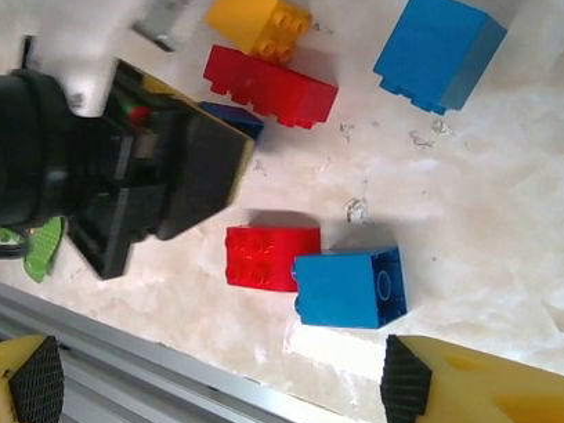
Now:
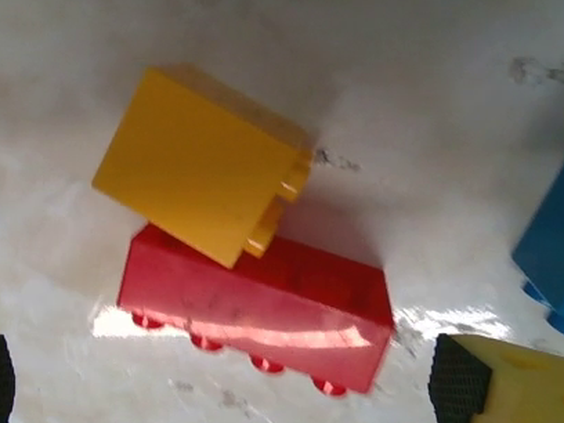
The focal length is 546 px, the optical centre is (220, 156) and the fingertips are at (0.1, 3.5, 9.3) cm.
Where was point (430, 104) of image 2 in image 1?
out of view
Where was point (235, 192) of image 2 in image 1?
[253, 19]
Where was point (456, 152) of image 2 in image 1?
[379, 23]
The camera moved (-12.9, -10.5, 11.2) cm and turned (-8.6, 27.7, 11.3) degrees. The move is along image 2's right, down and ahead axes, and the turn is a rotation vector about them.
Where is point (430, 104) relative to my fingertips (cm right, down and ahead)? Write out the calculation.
In image 1: out of view, so can't triangulate
Depth ≈ 13.9 cm
Right of the camera = (x - centre x) × depth / focal length = (430 - 220) × 13.9 / 546 = 5.3 cm
Down from the camera = (y - centre y) × depth / focal length = (104 - 156) × 13.9 / 546 = -1.3 cm
Offset = (right, down, depth) - fingertips = (5.3, -1.3, 13.9) - (0.1, 3.5, 9.3) = (5.2, -4.8, 4.6) cm
Between the fingers? no
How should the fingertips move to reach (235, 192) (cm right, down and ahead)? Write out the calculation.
In image 1: (253, 19)
Lens distortion: small
Corrected for the turn = (253, 19) rotated by (8.6, -27.7, -11.3) degrees = (-74, -70)
Shift in x = -74 - 235 = -309 px
Pixels from centre = -74 - 220 = -294 px
Depth = (focal length × move right - pixels from centre × move ahead) / shift = (546 × (-12.9) - (-294) × 11.2) / (-309) = (-7043.4 - (-3292.8)) / (-309) = -3750.6 / (-309) = 12.1 cm
Right of the camera = (x - centre x) × depth / focal length = (235 - 220) × 12.1 / 546 = 0.3 cm
Down from the camera = (y - centre y) × depth / focal length = (192 - 156) × 12.1 / 546 = 0.8 cm
Offset = (right, down, depth) - fingertips = (0.3, 0.8, 12.1) - (0.1, 3.5, 9.3) = (0.2, -2.7, 2.8) cm
Between the fingers? no
